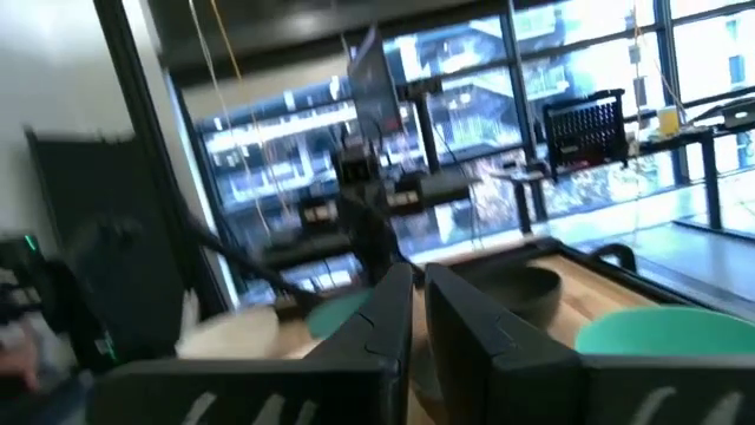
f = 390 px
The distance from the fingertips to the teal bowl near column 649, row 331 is 0.385 m.
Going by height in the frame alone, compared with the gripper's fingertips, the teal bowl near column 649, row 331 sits lower.
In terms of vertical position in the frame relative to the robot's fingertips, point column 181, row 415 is further down.
